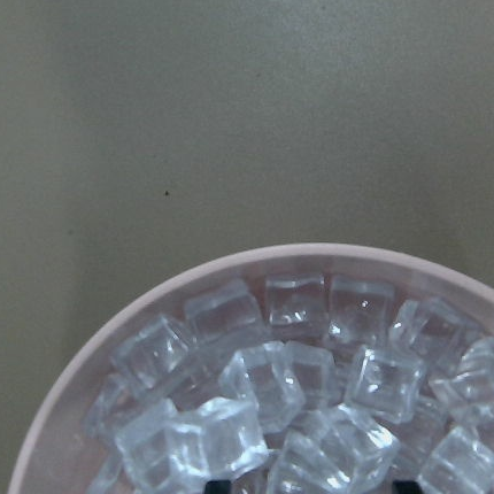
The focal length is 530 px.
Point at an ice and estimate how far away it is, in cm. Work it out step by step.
Location: (385, 378)
Endpoints: (350, 372), (418, 392)
Apparent size = √((418 - 350)² + (392 - 372)²) = 71 px
Physical size ≈ 2.3 cm
Depth = focal length × physical size / apparent size = 530 × 2.3 / 71 = 17.2 cm
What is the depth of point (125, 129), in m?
0.270
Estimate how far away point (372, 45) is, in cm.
25.6
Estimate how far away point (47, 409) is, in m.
0.184
